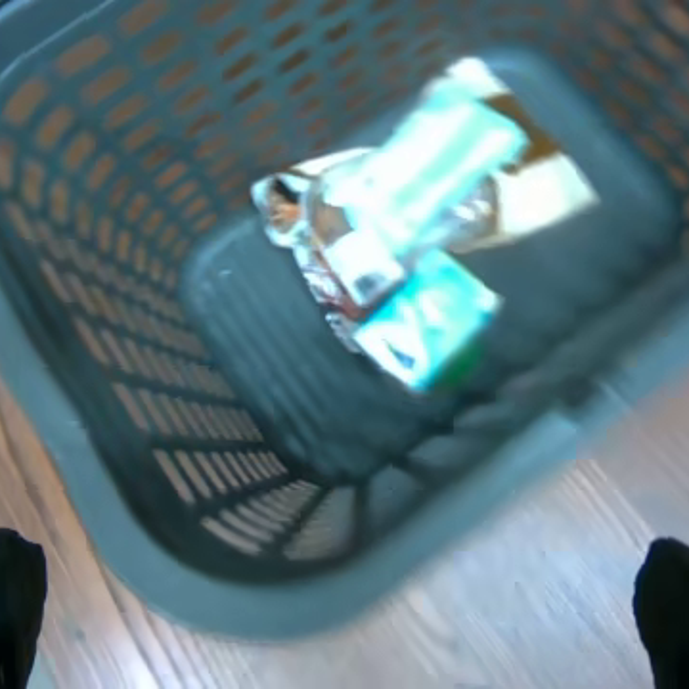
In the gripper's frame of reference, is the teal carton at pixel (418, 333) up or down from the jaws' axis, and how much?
Down 7.9 cm

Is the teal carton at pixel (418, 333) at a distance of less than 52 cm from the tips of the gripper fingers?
Yep

